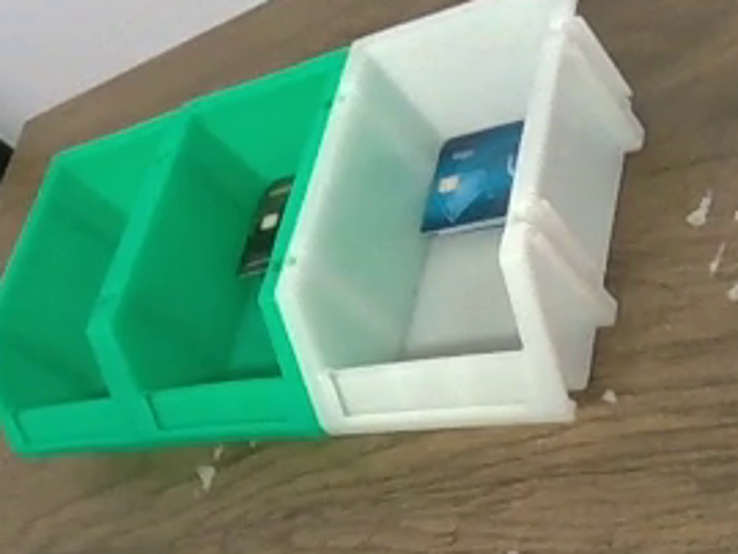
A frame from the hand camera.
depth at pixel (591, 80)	44.2 centimeters.
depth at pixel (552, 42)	43.0 centimeters.
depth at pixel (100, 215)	68.0 centimeters.
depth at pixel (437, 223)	52.1 centimeters.
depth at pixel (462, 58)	50.3 centimeters.
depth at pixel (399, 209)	51.5 centimeters.
